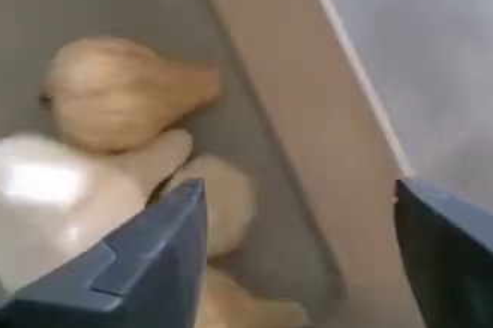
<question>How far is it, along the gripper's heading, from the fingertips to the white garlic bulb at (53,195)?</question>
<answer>2 cm</answer>
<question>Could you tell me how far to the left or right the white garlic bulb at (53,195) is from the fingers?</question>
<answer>7 cm to the left</answer>
